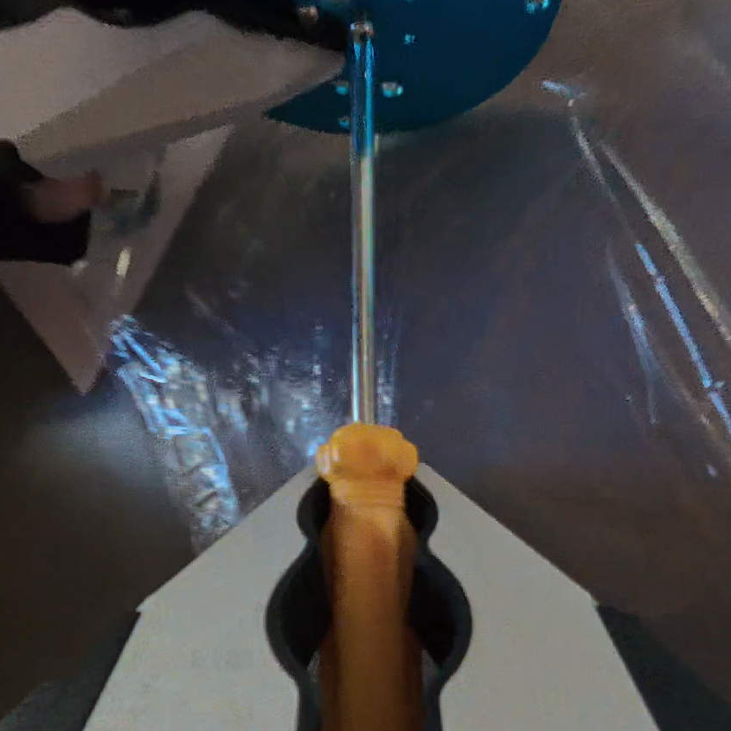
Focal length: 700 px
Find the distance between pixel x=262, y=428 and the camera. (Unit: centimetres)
18.7cm
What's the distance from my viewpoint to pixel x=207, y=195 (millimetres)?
214mm
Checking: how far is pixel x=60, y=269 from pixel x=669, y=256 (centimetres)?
19.2cm
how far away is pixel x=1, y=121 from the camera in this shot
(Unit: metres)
0.146m
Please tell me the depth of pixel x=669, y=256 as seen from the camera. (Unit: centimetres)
14.0cm
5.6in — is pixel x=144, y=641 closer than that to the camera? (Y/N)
Y
